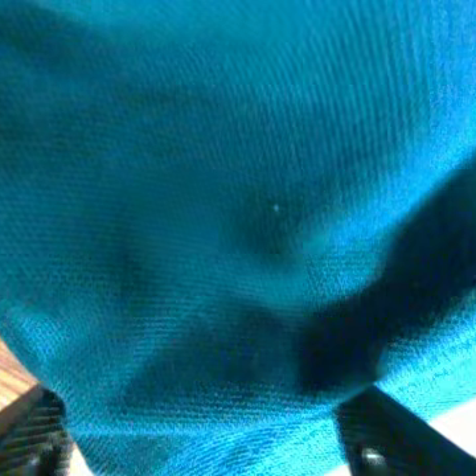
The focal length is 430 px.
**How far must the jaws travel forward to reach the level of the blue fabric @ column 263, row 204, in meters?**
0.007 meters

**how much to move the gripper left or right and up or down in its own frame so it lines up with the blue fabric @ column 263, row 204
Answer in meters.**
0.010 meters to the right, 0.042 meters up

